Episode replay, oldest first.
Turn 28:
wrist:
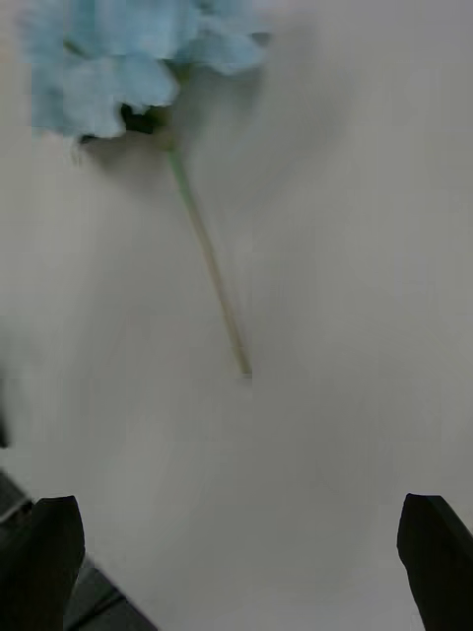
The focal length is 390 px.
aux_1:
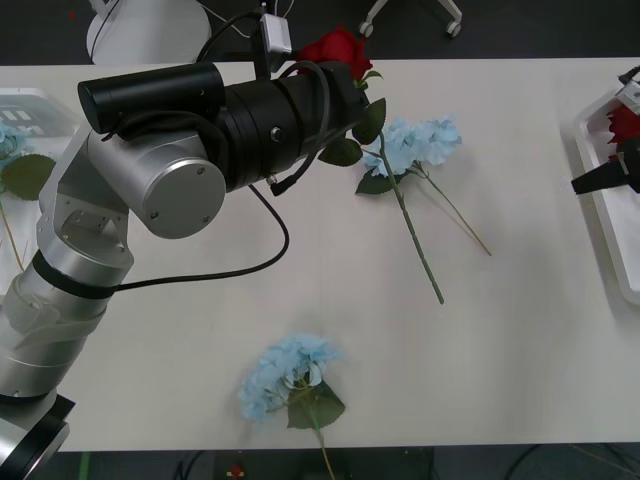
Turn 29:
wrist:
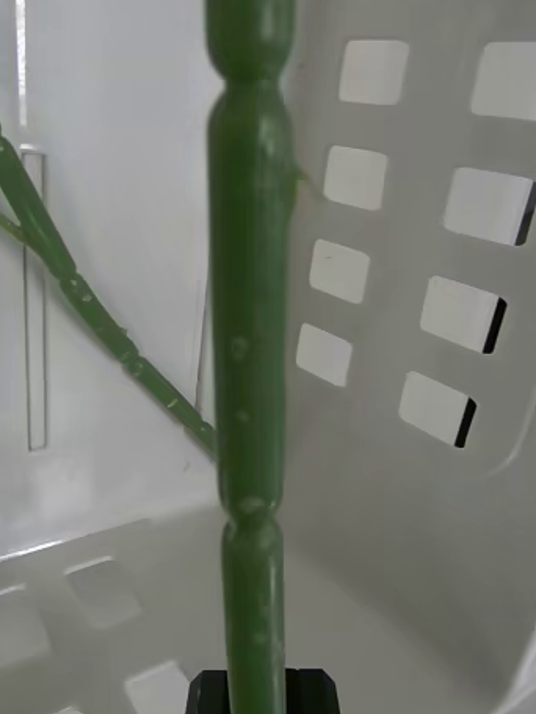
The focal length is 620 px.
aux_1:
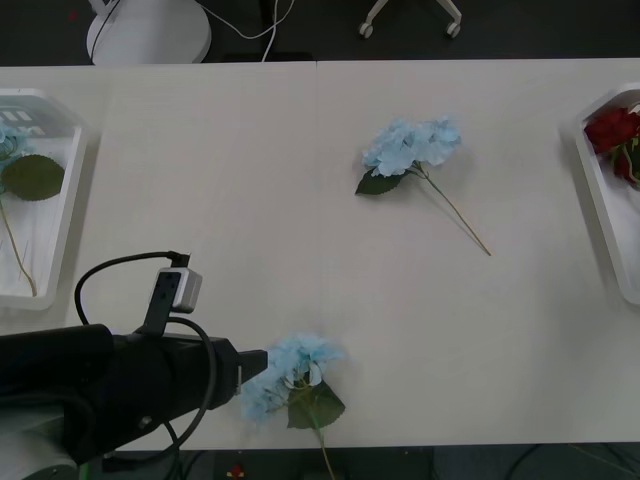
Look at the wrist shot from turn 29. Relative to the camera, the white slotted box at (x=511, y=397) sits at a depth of 0.139 meters.
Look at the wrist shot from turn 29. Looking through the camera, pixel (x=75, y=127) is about 0.137 meters away.
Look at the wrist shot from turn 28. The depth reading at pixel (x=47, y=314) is 0.398 meters.
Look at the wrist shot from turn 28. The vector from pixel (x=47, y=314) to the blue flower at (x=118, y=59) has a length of 0.269 meters.
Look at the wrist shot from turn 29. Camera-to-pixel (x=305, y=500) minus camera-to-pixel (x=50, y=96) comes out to 0.060 meters.
